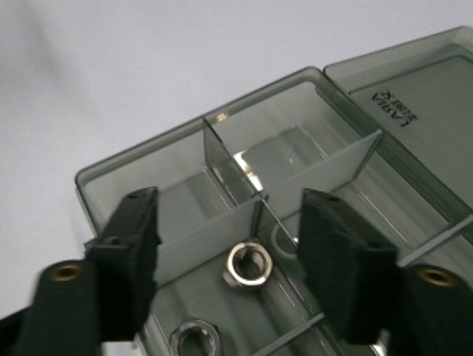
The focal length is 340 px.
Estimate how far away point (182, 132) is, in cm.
15.9
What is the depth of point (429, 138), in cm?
18.7
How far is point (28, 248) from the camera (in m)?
0.18
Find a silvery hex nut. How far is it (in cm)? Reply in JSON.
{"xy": [196, 326], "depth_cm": 14.2}
